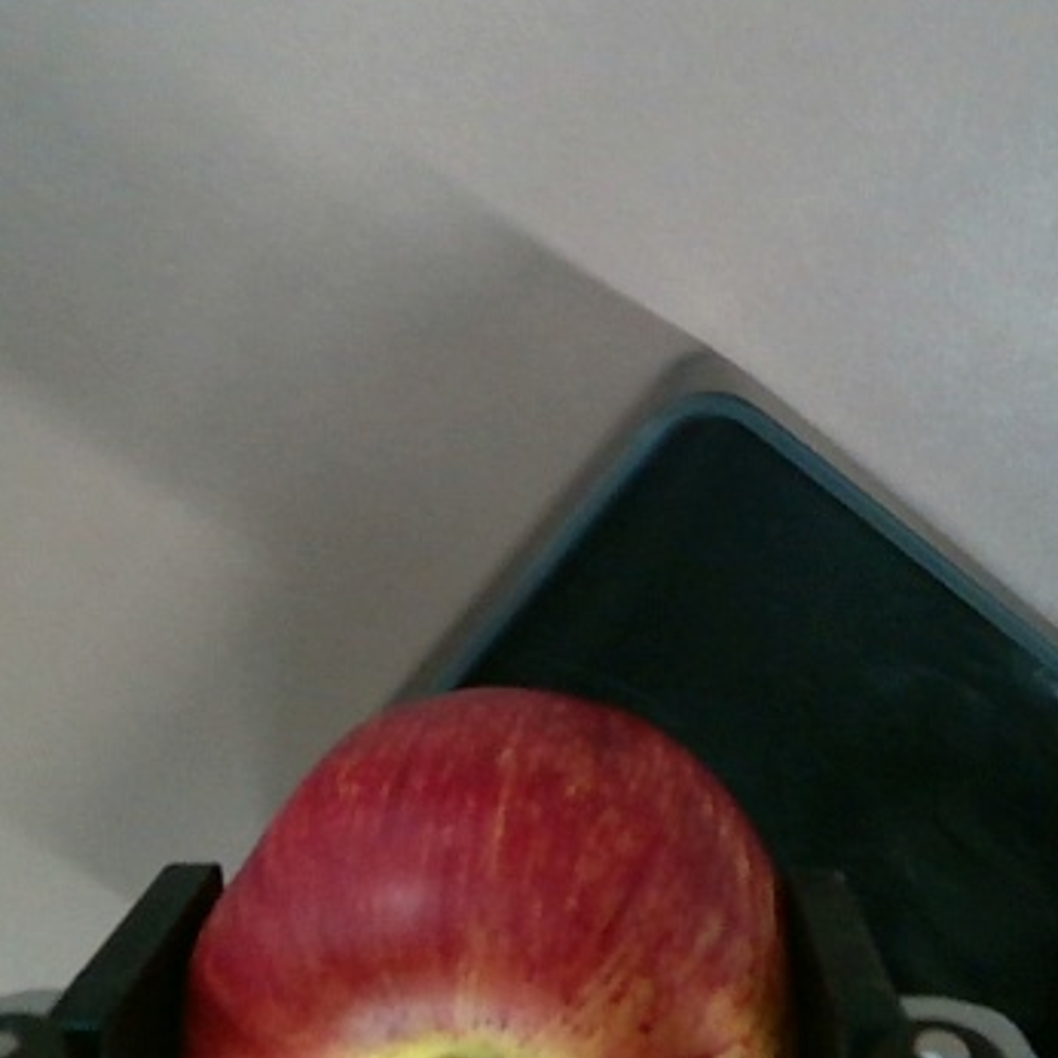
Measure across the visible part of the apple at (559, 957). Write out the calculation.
Real size ≈ 6.5 cm
Endpoints: (194, 957), (784, 957)
Size in the image = 784 − 194 = 590 px
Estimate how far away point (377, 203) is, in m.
0.31
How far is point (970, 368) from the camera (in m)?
0.32
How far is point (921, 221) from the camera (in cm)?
30.4
